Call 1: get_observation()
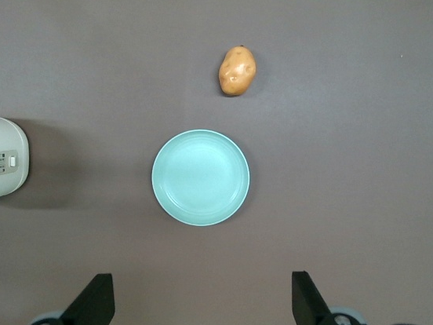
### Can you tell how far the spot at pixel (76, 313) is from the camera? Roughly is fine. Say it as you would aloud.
eleven centimetres

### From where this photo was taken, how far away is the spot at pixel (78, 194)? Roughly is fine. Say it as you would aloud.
sixty-five centimetres

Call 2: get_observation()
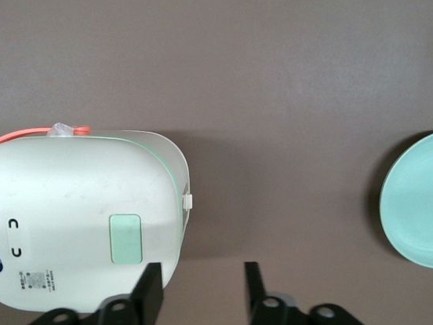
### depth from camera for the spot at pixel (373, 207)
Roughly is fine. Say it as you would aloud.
forty-three centimetres

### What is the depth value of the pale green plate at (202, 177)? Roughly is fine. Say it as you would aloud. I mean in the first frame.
sixty-three centimetres

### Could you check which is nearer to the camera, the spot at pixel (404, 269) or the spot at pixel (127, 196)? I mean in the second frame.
the spot at pixel (127, 196)

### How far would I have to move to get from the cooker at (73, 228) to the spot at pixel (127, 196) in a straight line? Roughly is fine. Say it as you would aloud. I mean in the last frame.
five centimetres

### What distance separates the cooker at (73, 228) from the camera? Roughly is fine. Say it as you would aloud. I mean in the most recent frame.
twenty-five centimetres

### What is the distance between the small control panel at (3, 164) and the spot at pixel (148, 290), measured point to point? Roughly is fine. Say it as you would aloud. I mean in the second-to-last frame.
thirty-eight centimetres

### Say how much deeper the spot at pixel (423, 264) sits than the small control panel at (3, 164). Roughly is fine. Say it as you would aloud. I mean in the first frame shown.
nine centimetres

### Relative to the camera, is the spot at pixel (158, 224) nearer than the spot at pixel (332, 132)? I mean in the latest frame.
yes

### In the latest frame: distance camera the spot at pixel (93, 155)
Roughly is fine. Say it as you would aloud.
twenty-five centimetres

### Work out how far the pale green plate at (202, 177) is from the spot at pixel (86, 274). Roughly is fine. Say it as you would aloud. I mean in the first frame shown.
thirty-four centimetres

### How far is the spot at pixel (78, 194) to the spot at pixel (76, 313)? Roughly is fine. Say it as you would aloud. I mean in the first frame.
fifty-nine centimetres

